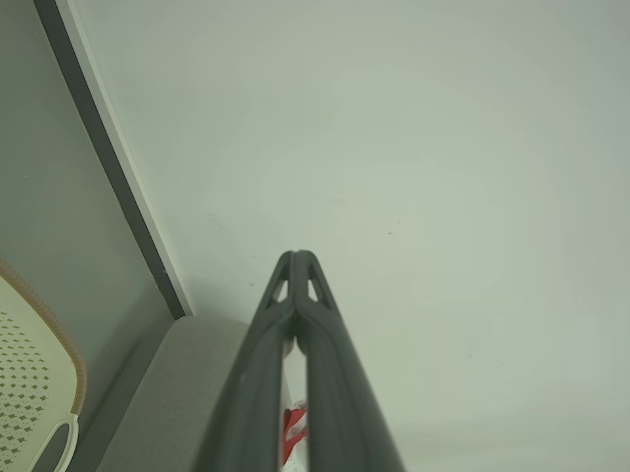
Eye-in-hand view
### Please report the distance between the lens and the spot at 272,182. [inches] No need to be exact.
Roughly 25in from the viewpoint.

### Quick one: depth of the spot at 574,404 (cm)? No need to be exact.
Its depth is about 91cm.

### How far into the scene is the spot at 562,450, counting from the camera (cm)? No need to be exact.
Around 93cm.

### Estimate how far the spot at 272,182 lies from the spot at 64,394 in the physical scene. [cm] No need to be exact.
The distance is about 48cm.

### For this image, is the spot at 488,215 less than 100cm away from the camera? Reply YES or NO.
YES.

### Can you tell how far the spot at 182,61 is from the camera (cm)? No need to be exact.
52cm, roughly.

